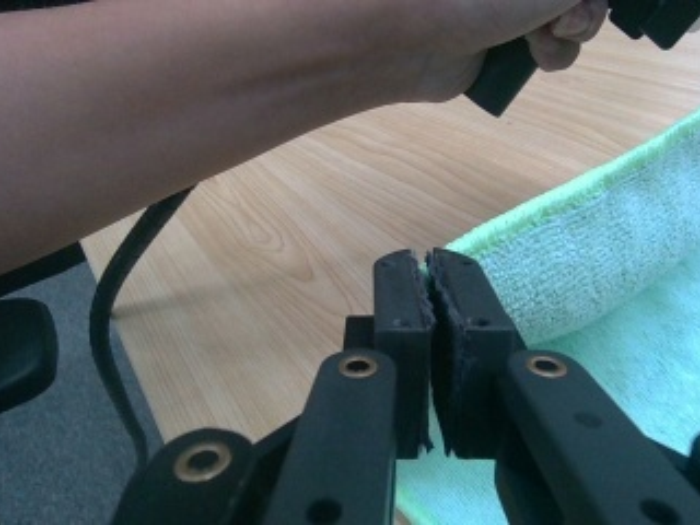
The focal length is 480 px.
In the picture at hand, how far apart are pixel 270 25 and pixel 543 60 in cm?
10.5

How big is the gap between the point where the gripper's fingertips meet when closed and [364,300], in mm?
137

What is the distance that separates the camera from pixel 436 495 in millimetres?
164

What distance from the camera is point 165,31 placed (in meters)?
0.152

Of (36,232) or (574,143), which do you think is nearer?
(36,232)

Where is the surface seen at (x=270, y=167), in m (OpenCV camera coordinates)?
(-0.062, -0.075, 0.378)

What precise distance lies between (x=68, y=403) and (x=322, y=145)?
39.61 inches

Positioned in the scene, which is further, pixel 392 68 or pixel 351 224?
pixel 351 224

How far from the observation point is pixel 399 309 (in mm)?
82

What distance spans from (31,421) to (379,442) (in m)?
1.267

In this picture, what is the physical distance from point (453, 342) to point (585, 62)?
0.455m

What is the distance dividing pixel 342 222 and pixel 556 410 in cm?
25.1

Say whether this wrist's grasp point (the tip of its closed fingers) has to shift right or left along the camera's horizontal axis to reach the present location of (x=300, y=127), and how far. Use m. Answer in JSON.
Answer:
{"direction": "left", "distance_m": 0.035}

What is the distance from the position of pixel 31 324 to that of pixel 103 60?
9.02 inches

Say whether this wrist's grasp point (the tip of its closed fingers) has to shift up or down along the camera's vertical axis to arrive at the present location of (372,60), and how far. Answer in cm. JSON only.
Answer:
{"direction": "up", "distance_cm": 8.0}

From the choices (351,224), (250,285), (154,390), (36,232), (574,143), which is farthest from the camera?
(574,143)

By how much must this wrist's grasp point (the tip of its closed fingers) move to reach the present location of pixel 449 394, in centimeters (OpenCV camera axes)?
(0.0, 1.6, -3.3)

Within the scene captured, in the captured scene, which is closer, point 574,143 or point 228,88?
point 228,88

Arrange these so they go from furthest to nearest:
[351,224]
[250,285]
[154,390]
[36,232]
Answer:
[351,224] > [250,285] > [154,390] > [36,232]

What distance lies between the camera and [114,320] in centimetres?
27.3

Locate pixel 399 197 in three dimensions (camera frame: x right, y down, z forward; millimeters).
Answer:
(33, -43, 314)

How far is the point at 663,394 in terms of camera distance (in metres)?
0.175

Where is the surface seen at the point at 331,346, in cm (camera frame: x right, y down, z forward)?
(-0.8, 4.0, 22.9)

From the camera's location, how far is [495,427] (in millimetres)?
75

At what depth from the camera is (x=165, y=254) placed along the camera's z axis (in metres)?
0.314

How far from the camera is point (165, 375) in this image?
0.235m

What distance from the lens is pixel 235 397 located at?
0.713 ft
